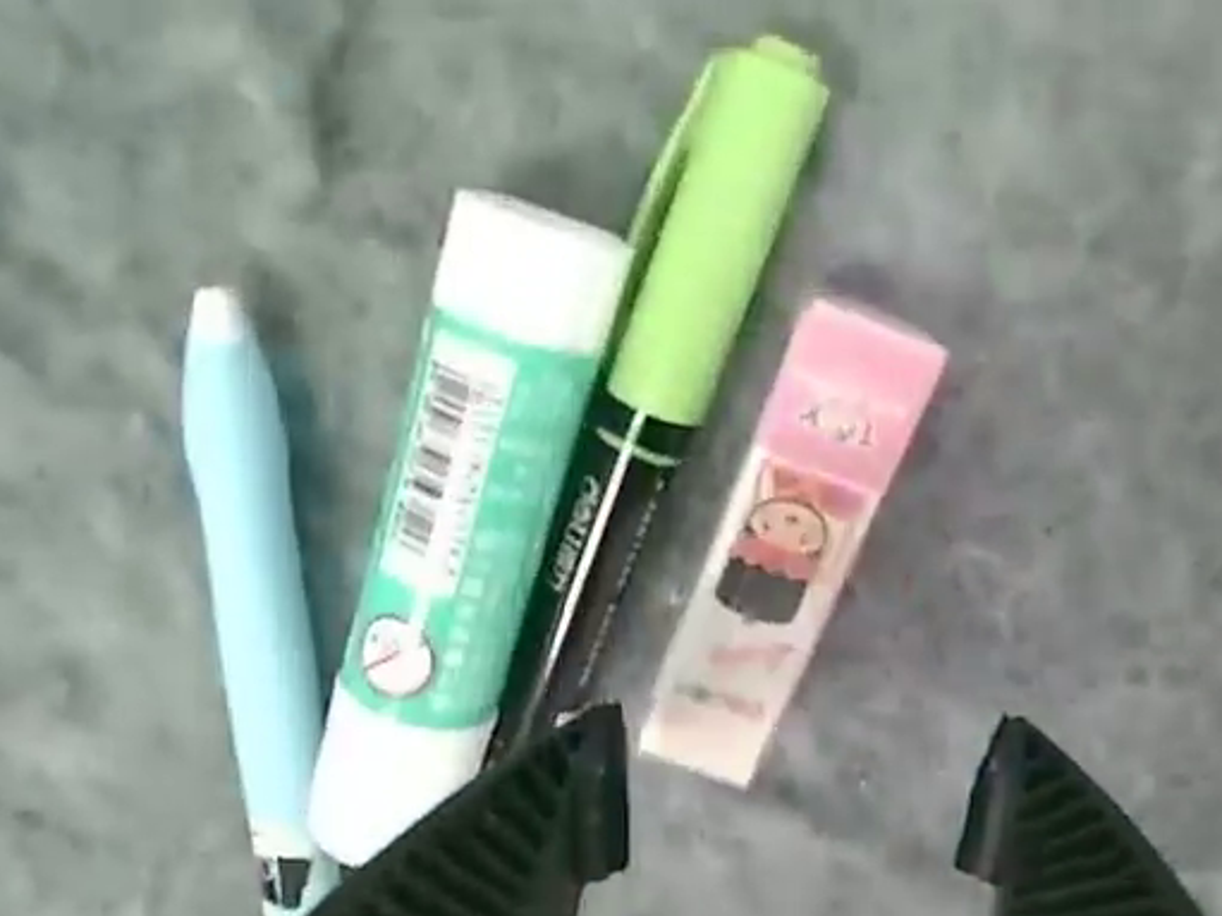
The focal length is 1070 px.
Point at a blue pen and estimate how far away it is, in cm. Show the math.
Location: (233, 424)
Edge pixels: (217, 618), (306, 604)
Size in pixels = √((306 − 217)² + (618 − 604)²) = 90 px
Real size ≈ 1.1 cm
Distance = focal length × real size / size in pixels = 1070 × 1.1 / 90 = 13.1 cm
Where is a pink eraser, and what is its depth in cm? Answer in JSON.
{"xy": [854, 383], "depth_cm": 11.8}
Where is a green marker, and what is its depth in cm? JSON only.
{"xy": [711, 214], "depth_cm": 11.5}
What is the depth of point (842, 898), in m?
0.157
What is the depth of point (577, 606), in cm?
13.0
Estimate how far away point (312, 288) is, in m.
0.127
